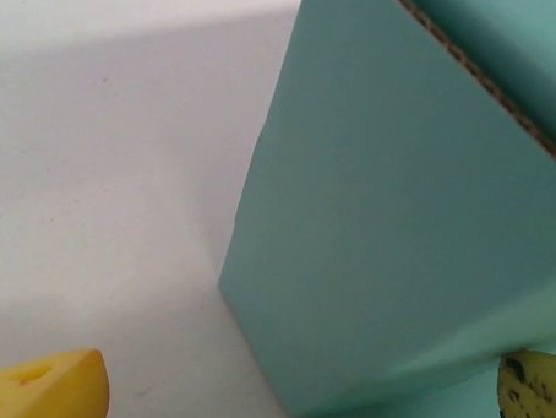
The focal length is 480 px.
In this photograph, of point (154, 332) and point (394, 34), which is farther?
point (154, 332)

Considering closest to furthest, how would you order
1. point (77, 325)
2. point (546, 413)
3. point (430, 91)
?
point (430, 91), point (546, 413), point (77, 325)

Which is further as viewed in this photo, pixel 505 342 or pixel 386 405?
pixel 386 405

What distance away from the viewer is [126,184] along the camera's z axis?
0.138m

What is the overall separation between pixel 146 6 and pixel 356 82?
13.3cm

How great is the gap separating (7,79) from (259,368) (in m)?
0.110

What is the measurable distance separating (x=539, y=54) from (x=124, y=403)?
11.0 cm

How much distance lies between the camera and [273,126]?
8.2 centimetres

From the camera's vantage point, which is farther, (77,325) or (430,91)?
(77,325)

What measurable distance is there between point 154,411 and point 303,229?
2.49 inches

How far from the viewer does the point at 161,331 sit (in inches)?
4.84

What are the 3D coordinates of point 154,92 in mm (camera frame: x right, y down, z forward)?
(-39, -37, 153)

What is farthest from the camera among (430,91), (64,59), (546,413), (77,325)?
(64,59)

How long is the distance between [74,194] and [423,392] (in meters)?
0.108

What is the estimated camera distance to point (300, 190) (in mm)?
81

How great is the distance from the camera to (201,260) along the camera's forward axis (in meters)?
0.134

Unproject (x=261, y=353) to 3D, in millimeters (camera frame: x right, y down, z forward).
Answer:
(-4, 36, 120)

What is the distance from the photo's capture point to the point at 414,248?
2.39 inches

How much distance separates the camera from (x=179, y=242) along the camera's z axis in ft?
0.440

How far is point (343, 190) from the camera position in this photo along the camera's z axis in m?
0.070

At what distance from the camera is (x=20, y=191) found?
0.129 meters

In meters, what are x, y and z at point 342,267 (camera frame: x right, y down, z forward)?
(0.010, 0.009, 0.077)
